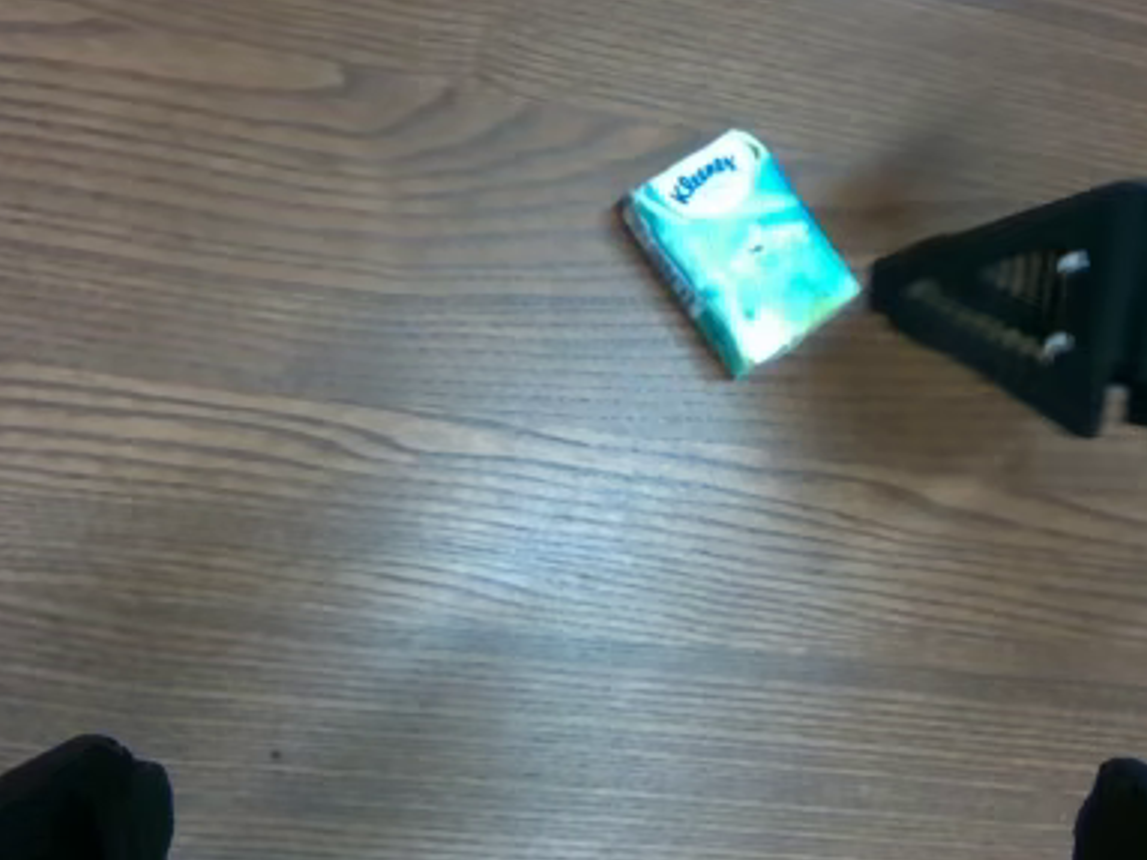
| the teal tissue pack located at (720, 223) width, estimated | 5.5 cm |
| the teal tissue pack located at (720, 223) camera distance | 33.7 cm |
